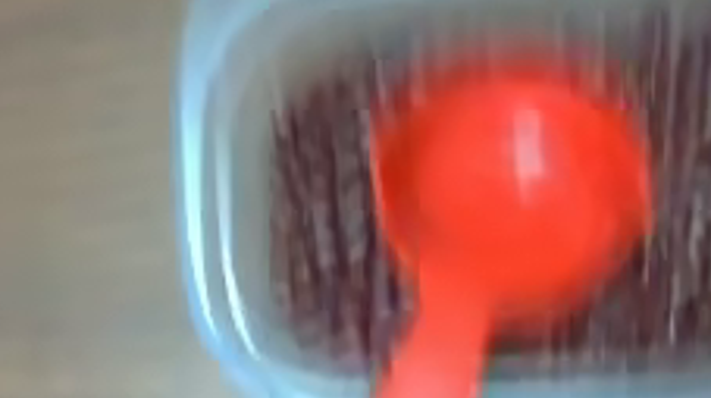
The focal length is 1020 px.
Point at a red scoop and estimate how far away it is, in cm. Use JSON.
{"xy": [512, 158], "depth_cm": 24.8}
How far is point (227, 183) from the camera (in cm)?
23.6
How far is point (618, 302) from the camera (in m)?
0.255
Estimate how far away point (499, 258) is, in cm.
23.3
